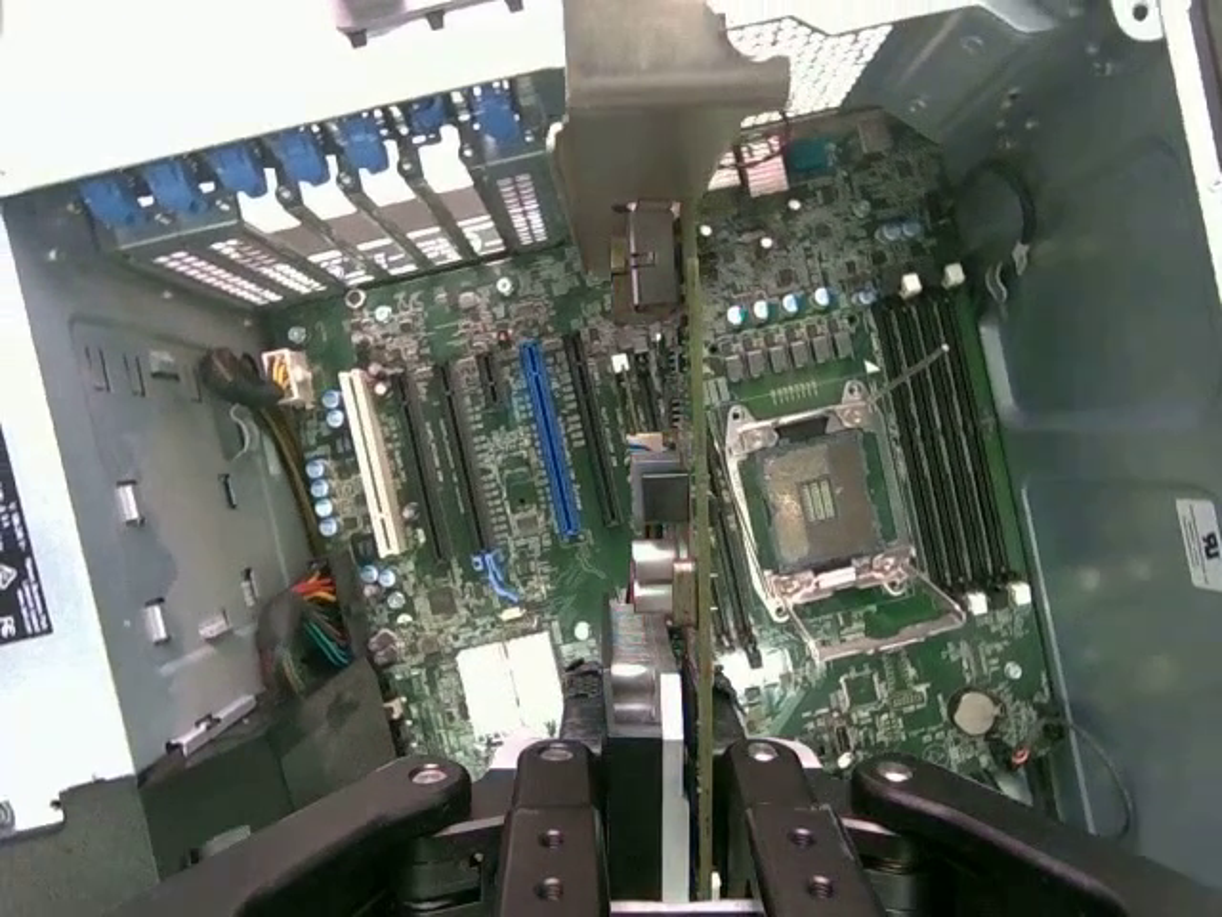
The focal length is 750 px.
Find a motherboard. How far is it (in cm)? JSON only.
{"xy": [478, 411], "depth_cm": 35.1}
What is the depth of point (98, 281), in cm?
24.2
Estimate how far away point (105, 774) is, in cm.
20.8
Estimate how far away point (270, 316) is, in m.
0.350
